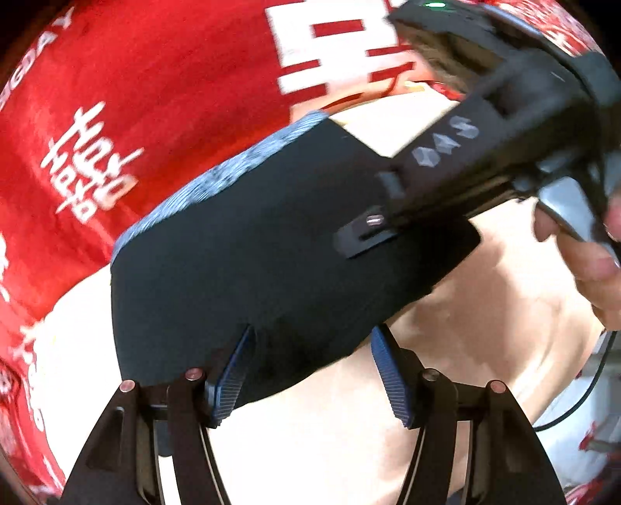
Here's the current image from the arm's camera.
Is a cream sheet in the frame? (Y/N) Y
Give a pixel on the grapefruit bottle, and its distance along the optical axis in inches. I don't see any grapefruit bottle in this image.
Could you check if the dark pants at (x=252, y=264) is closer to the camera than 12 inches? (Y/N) Y
